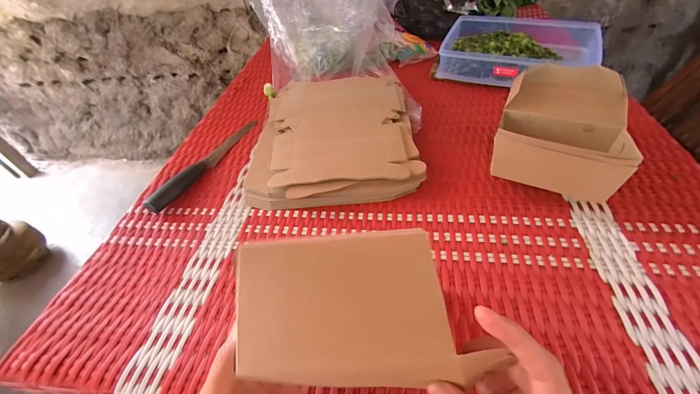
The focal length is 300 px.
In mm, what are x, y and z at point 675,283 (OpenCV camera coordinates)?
(330, 88, 304)

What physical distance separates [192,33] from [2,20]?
893mm

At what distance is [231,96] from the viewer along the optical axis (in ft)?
2.230

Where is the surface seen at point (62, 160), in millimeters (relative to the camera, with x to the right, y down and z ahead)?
(-1757, -222, 1828)

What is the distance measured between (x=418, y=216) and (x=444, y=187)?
0.067 meters

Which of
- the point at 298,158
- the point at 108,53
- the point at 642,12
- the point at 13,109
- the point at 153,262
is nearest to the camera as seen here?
the point at 153,262

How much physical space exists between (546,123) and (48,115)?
2414 millimetres

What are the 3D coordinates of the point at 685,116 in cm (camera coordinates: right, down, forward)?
(103.1, -24.8, 91.8)

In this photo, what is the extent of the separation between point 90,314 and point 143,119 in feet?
5.370

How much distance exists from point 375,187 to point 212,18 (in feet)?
4.128

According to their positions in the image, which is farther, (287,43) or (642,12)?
(642,12)

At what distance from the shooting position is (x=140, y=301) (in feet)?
1.120

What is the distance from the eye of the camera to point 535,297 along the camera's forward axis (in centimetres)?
30.8

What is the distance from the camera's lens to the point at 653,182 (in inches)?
15.83

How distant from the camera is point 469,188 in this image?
421 millimetres

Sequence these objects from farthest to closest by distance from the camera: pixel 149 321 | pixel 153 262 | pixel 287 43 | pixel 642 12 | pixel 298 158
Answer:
pixel 642 12 → pixel 287 43 → pixel 298 158 → pixel 153 262 → pixel 149 321

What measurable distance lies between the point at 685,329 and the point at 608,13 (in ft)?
4.167

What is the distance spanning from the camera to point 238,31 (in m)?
1.263

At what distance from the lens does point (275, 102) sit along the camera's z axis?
58.0 centimetres

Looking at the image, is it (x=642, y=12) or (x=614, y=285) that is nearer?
(x=614, y=285)

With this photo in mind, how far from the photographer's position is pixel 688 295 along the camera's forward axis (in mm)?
295

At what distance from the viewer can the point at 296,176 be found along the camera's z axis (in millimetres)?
425

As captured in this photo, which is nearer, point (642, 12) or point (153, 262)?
point (153, 262)
